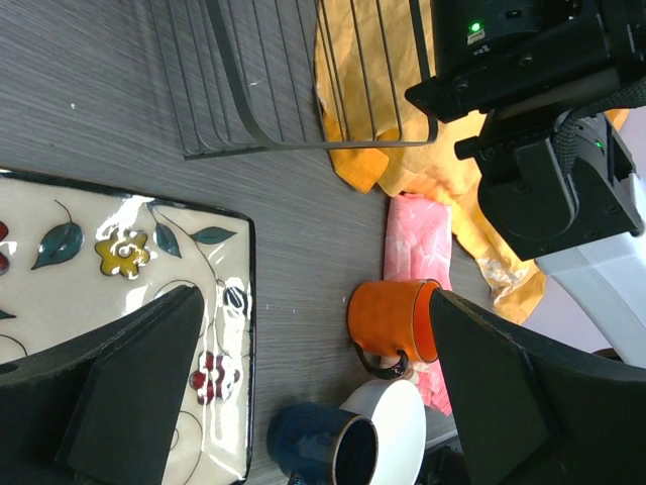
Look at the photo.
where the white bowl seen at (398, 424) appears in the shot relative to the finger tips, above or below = below
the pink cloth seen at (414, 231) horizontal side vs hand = right
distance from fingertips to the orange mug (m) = 0.282
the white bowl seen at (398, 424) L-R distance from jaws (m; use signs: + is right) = +0.082
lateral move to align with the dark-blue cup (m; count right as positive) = +0.003
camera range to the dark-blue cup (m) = 0.307
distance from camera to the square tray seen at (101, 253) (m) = 0.241
